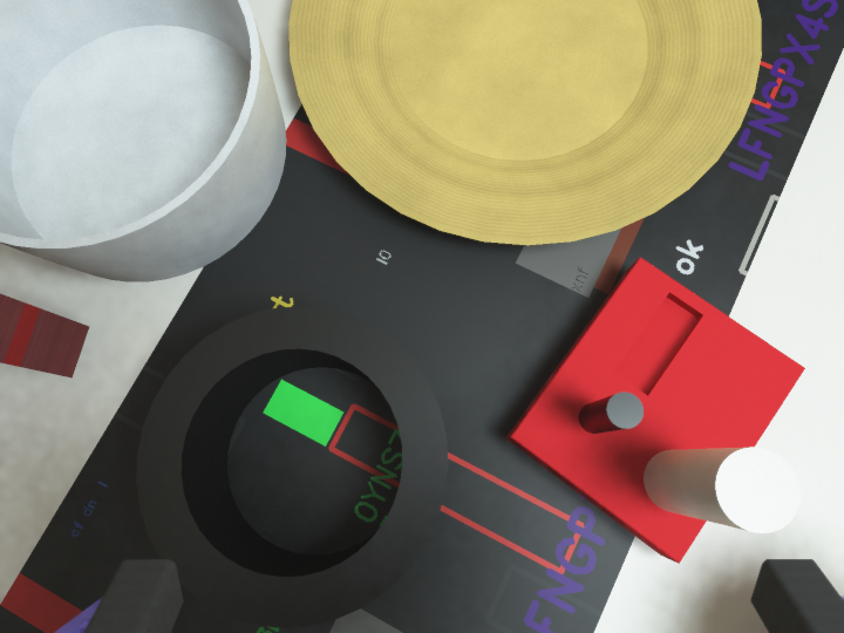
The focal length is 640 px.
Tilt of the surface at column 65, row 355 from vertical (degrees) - 0°
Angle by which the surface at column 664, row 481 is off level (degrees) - 90°
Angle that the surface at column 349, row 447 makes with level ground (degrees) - 0°
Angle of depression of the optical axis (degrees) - 77°
